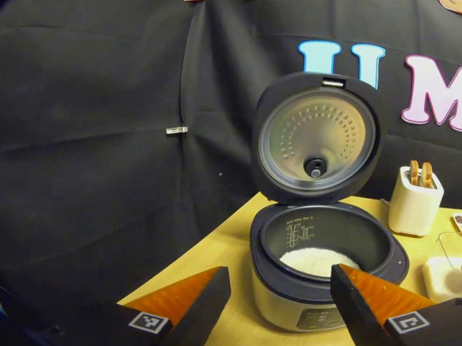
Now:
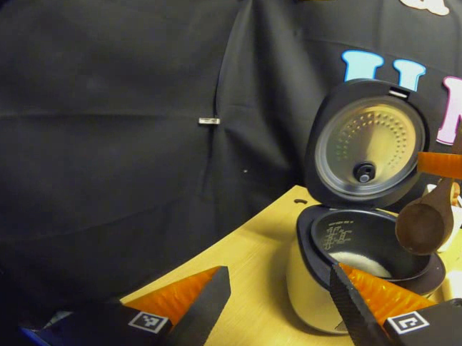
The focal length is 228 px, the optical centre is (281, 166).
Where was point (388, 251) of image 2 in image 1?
[353, 243]
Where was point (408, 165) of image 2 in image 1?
[363, 153]
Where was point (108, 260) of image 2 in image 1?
[104, 276]
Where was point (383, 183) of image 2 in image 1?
[338, 175]
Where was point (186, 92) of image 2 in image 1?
[149, 105]
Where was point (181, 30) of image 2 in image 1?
[136, 45]
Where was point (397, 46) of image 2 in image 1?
[354, 32]
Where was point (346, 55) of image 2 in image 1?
[303, 46]
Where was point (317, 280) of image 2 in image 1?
[262, 280]
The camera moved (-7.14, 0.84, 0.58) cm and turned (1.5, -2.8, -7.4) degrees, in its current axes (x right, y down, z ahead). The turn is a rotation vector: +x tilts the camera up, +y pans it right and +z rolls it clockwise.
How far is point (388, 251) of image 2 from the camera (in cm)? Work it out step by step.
Match in image 1: (353, 243)
Lens distortion: too large to triangulate
Estimated depth ≈ 37.4 cm
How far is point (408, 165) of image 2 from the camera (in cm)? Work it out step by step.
Match in image 1: (363, 153)
Lens distortion: too large to triangulate
Estimated depth ≈ 38.9 cm
